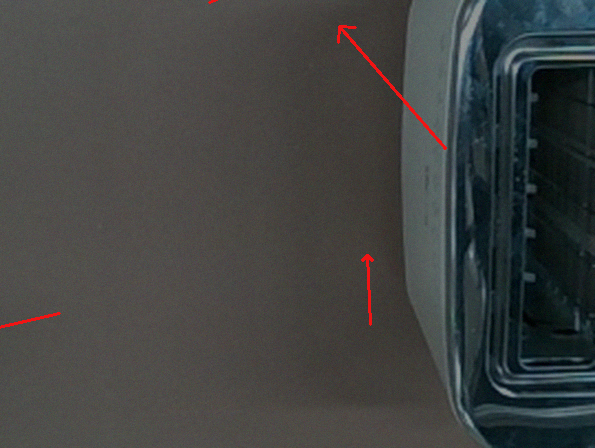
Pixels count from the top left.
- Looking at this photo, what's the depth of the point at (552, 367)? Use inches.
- about 16.0 inches
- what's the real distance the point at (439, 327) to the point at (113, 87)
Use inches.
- about 10.3 inches
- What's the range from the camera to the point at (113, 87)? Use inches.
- about 21.2 inches
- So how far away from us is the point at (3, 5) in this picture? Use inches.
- about 20.6 inches
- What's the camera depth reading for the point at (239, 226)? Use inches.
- about 22.2 inches
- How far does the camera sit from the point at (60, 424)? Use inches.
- about 23.6 inches
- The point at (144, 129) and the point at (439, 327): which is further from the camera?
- the point at (144, 129)
